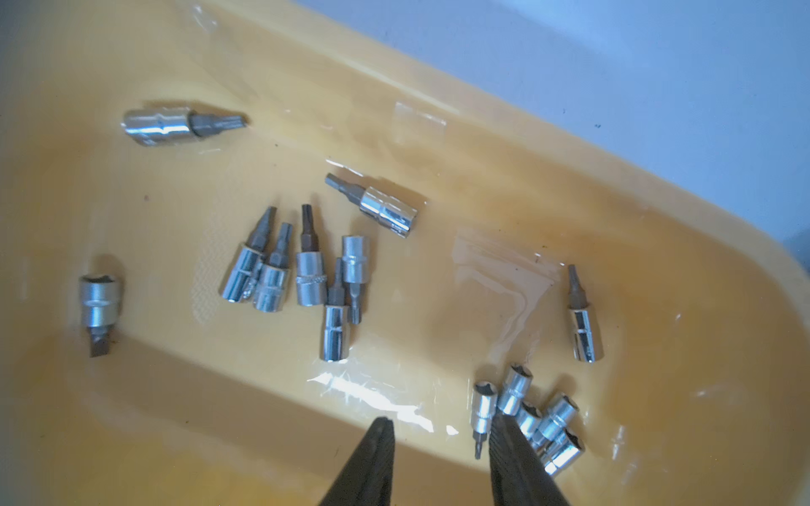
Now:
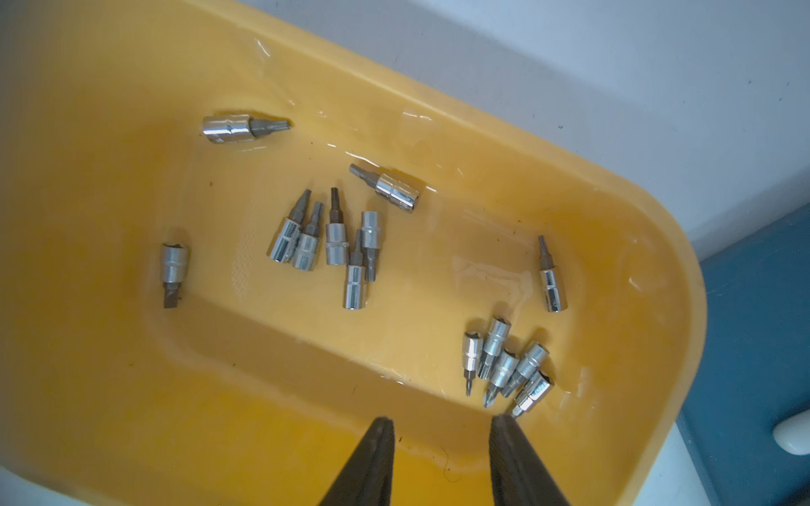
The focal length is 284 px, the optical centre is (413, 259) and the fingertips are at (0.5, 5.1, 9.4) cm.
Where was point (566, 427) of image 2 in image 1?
[595, 495]
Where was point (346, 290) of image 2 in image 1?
[323, 338]
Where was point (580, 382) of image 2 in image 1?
[616, 443]
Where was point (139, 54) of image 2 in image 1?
out of view
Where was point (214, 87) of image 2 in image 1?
[142, 73]
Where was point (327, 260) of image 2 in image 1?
[298, 300]
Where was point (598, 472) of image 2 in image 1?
out of view
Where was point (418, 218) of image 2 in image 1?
[415, 242]
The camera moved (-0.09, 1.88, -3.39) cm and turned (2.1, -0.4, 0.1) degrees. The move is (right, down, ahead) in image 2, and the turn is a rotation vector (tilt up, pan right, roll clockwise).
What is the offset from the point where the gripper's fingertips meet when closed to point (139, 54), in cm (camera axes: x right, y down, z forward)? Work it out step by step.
Same point in image 1: out of view, so can't triangulate
Depth ≈ 10.7 cm
Right of the camera ≈ -10.4 cm
Down from the camera ≈ -7.3 cm
Offset = (right, down, depth) - fingertips = (-10.4, -7.3, 10.7) - (0.5, 5.1, 9.4) = (-10.9, -12.4, 1.3) cm
Between the fingers? no
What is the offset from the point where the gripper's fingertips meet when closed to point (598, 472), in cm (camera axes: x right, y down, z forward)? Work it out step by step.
Same point in image 1: out of view, so can't triangulate
Depth ≈ 11.5 cm
Right of the camera ≈ 7.5 cm
Down from the camera ≈ 8.0 cm
Offset = (right, down, depth) - fingertips = (7.5, 8.0, 11.5) - (0.5, 5.1, 9.4) = (7.0, 2.9, 2.1) cm
Between the fingers? no
